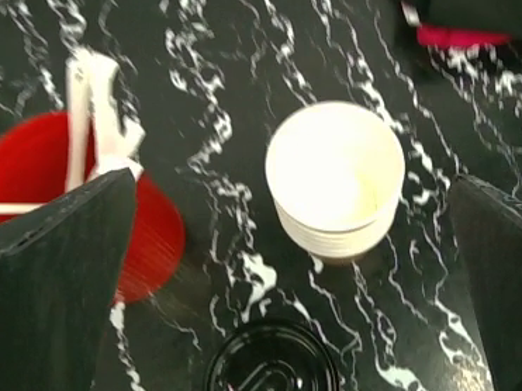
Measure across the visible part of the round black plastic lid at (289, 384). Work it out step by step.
Actual size ≈ 8.8 cm
Opposite edges: (206, 384), (338, 384)
Apparent size = 338 − 206 = 132 px
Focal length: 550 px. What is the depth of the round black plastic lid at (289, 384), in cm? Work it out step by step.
Distance = focal length × actual size ÷ apparent size = 550 × 8.8 ÷ 132 = 36.7 cm
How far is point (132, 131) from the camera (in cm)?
33.4
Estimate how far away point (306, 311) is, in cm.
45.9
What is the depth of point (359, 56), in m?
0.571
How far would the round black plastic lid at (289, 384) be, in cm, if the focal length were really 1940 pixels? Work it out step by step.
Distance = focal length × actual size ÷ apparent size = 1940 × 8.8 ÷ 132 = 129.3 cm
